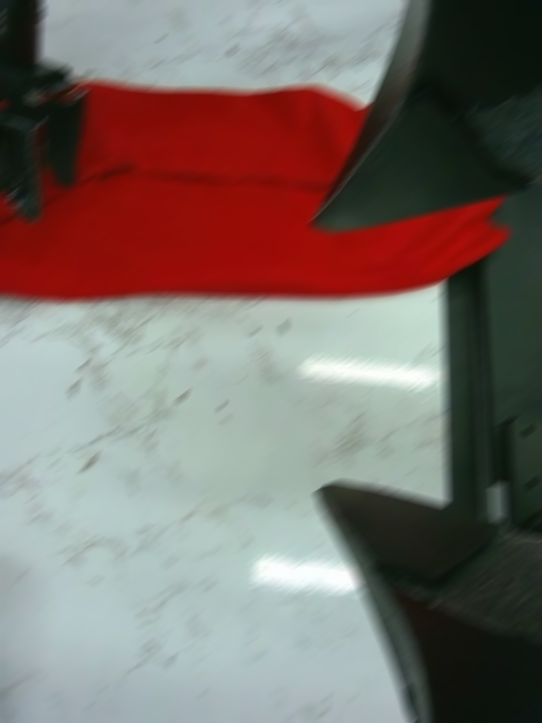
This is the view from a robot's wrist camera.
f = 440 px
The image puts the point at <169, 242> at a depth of 41 centimetres.
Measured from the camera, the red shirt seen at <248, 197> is 42 centimetres away.
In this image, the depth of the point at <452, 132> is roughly 8 centimetres.
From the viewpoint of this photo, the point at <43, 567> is 32 centimetres away.
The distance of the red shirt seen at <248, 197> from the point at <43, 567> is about 36 centimetres.
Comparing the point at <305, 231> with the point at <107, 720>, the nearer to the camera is the point at <107, 720>.
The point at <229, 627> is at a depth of 31 centimetres.
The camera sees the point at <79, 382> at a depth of 37 centimetres.
